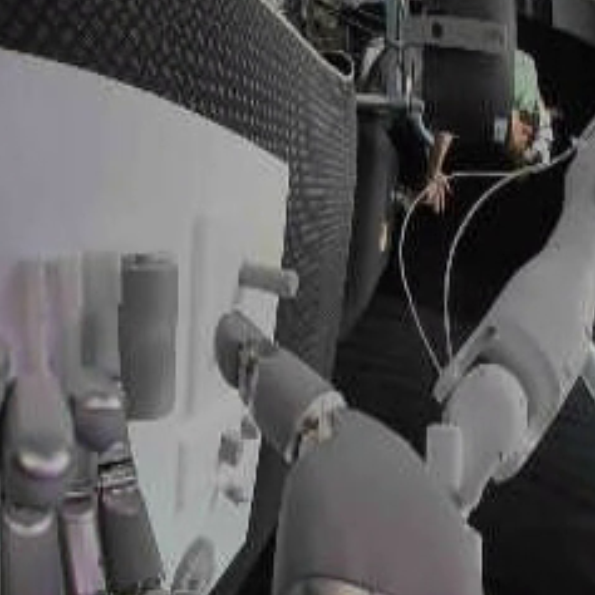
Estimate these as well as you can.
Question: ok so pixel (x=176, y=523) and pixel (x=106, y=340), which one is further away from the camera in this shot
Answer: pixel (x=176, y=523)

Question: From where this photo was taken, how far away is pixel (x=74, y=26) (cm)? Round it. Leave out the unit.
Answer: 11

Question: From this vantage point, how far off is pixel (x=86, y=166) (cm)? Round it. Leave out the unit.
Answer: 12

